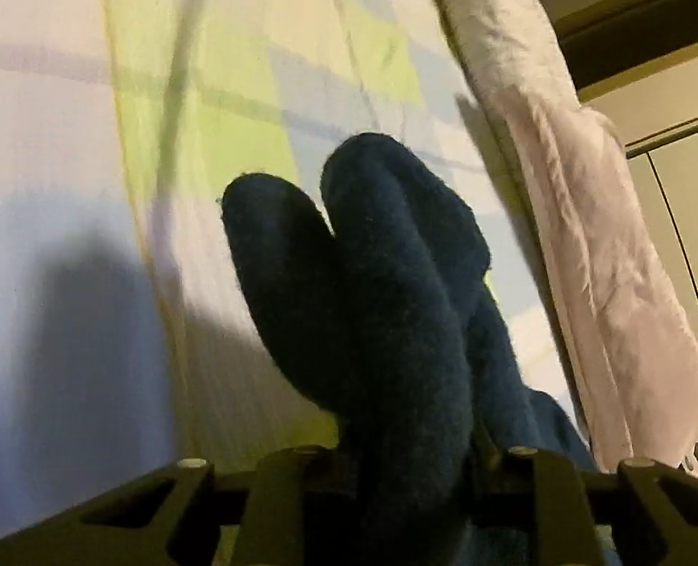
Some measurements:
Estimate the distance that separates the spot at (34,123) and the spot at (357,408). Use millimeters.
around 213 mm
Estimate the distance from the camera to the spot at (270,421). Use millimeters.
around 292 mm
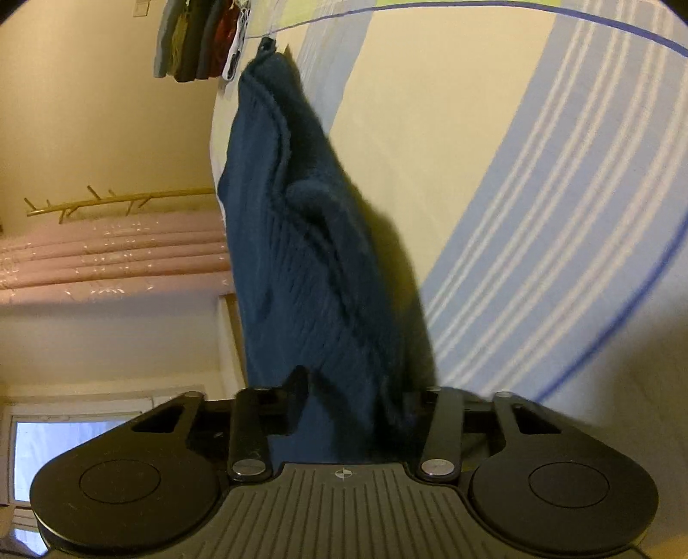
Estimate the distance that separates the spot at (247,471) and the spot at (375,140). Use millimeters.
around 173 mm
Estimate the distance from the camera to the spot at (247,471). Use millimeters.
around 56 mm
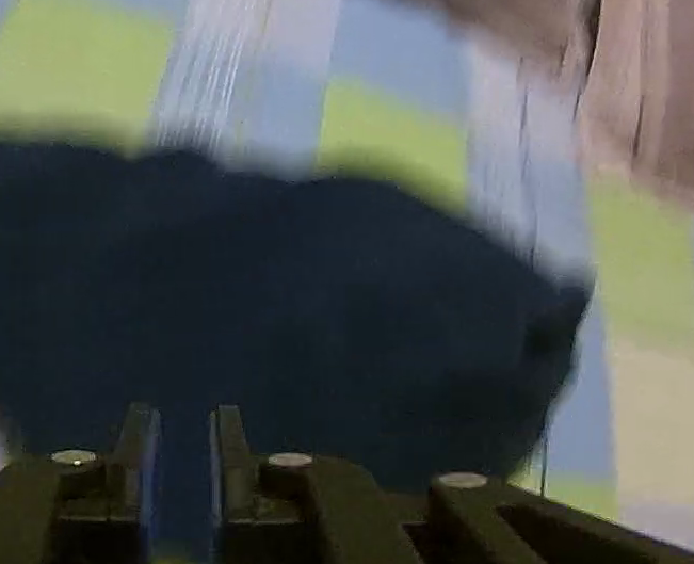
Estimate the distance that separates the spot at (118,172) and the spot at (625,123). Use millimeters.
around 544 mm
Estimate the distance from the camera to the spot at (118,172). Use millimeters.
around 576 mm
